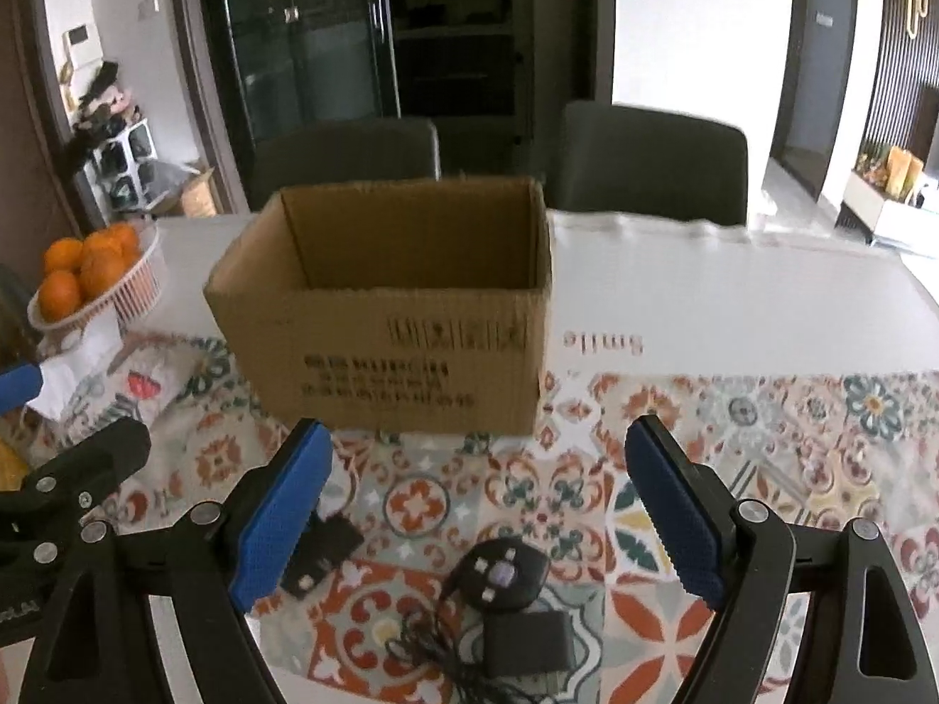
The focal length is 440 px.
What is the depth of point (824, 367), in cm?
36.4
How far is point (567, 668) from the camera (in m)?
0.182
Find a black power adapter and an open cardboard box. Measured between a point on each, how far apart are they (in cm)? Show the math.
Black power adapter: pixel (531, 644), depth ≈ 19.6 cm
Open cardboard box: pixel (393, 328), depth ≈ 26.5 cm
Gap across the image ≈ 20.0 cm
Depth gap = 26.5 - 19.6 = 6.9 cm
Distance = sqrt(gap across the image^2 + depth gap^2) = sqrt(20.0^2 + 6.9^2) = 21.2 cm
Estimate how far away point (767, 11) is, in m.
0.915
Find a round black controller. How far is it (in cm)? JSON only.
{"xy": [503, 573], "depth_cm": 23.3}
